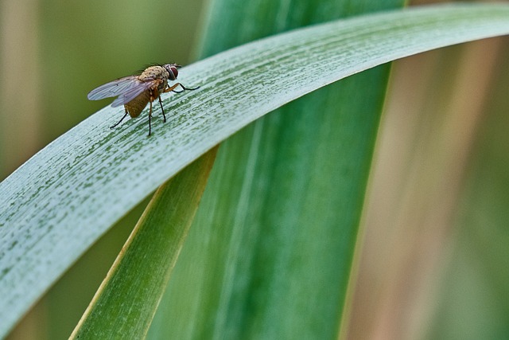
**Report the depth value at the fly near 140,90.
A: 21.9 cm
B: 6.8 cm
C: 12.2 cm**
B

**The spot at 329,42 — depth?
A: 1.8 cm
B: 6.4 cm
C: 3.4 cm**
B

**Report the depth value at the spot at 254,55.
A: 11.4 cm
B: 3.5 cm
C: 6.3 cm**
C

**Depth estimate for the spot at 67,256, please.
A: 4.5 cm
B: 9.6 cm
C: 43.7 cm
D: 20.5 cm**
A

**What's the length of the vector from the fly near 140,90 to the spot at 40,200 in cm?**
2.0 cm

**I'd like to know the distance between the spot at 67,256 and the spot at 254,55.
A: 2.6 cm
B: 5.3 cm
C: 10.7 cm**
A

